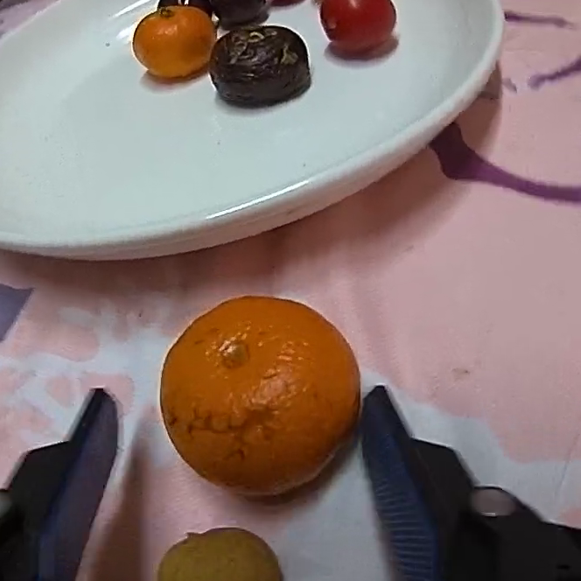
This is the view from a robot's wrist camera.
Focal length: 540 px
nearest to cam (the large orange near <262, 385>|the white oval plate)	The large orange.
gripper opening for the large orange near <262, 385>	0.041 meters.
